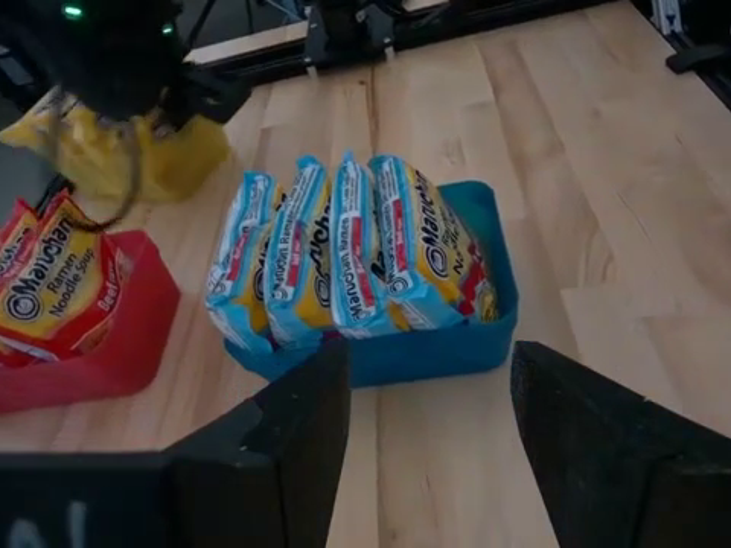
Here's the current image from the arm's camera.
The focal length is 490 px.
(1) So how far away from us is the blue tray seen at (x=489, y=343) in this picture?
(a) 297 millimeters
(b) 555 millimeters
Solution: a
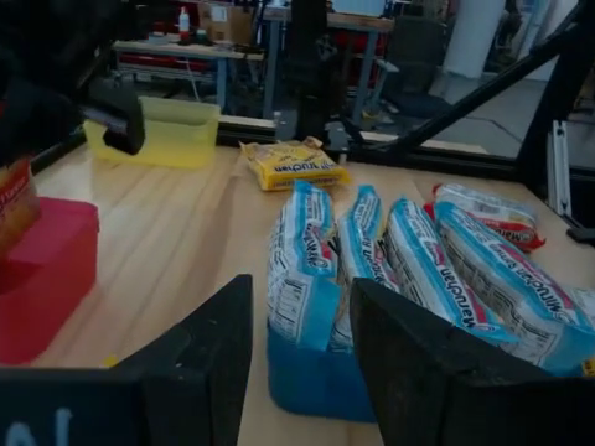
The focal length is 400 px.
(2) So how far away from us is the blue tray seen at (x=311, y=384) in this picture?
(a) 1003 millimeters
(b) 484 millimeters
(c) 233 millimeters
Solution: c
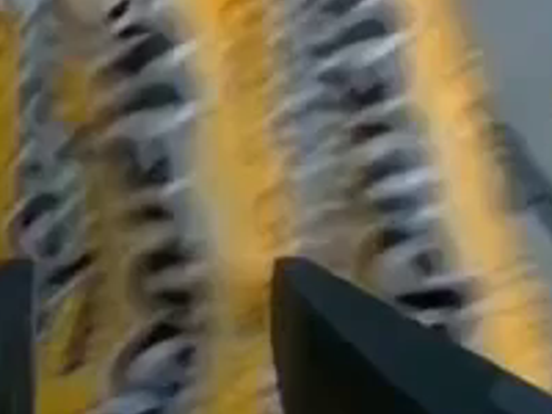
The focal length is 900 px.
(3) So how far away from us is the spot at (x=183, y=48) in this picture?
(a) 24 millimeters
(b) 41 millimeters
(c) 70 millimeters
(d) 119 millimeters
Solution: d
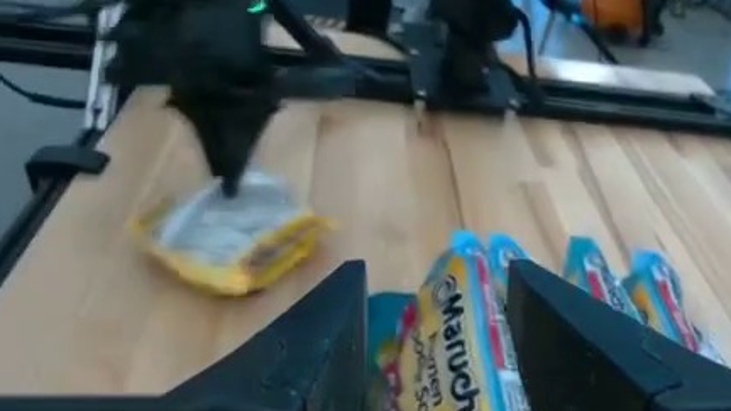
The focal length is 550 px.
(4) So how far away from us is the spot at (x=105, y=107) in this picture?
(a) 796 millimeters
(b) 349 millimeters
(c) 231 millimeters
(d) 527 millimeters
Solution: d
